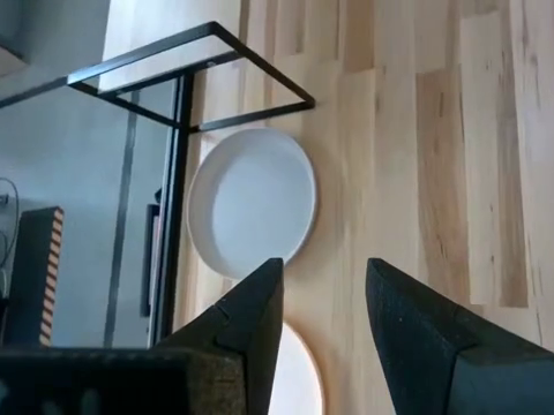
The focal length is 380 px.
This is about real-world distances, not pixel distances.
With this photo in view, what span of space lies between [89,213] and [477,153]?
224.8 centimetres

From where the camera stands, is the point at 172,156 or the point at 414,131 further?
the point at 172,156

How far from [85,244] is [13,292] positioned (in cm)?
78.9

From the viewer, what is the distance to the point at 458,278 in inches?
12.97

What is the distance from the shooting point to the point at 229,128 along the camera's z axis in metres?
0.51

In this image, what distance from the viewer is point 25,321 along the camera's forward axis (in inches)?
92.56

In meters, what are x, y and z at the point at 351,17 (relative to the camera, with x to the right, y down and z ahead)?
(0.088, -0.224, 0.436)

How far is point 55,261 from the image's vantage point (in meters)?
2.30

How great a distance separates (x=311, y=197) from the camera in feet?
1.39

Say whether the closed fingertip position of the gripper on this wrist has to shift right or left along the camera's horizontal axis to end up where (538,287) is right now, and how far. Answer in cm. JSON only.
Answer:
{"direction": "right", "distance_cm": 20.1}

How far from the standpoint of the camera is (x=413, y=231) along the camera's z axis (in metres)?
0.36

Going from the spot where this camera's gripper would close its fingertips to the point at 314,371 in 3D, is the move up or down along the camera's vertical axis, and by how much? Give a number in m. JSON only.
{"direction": "down", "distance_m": 0.148}

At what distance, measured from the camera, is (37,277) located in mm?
2371

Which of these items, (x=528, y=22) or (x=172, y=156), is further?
(x=172, y=156)

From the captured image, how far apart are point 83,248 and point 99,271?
0.708 feet

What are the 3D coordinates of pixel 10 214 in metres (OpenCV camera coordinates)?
(-1.868, 0.053, 2.701)

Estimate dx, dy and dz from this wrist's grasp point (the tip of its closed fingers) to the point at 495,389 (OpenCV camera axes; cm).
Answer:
(1.4, 0.5, -6.0)

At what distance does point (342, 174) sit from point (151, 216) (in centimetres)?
89.2

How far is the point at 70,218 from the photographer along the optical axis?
2293 mm

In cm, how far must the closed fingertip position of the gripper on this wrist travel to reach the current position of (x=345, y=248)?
29.1

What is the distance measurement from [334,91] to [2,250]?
3.01 m

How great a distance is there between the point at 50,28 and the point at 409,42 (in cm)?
330.1

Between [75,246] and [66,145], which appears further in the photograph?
[66,145]

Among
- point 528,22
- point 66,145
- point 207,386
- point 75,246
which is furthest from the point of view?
point 66,145

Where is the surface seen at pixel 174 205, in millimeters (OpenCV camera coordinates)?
(-141, -2, 527)

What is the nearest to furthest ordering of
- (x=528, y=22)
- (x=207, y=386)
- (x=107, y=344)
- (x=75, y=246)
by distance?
1. (x=207, y=386)
2. (x=528, y=22)
3. (x=107, y=344)
4. (x=75, y=246)

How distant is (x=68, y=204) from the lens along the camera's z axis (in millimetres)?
2334
